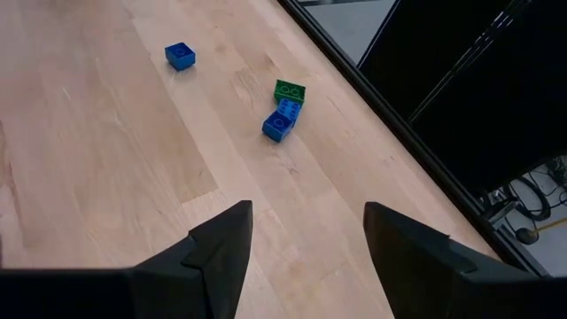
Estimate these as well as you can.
The blue block seen at (180,54) is positioned to the gripper's left.
The fingertips would come level with the blue block seen at (180,54) after a forward move of 36.0 centimetres.
